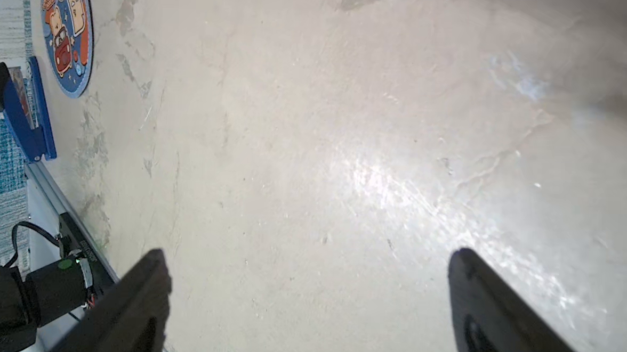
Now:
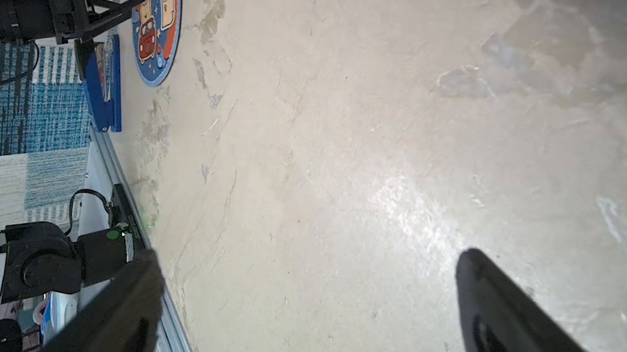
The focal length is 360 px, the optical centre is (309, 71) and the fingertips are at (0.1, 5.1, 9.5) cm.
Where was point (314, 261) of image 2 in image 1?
[264, 212]
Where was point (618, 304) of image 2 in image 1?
[512, 144]
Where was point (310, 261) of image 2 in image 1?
[261, 214]
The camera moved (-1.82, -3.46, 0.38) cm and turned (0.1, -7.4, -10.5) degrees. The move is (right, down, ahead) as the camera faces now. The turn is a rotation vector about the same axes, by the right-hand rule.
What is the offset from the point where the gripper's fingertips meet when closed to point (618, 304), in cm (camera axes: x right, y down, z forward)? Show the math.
Match in image 1: (512, 144)
Lens distortion: small, but non-square pixels can throw off triangulation
Estimated depth: about 12.9 cm
Right of the camera: about 11.1 cm
Down from the camera: about 7.8 cm
Offset = (right, down, depth) - fingertips = (11.1, 7.8, 12.9) - (0.1, 5.1, 9.5) = (11.0, 2.7, 3.4) cm
If I closed now, would that point be between the fingertips? no
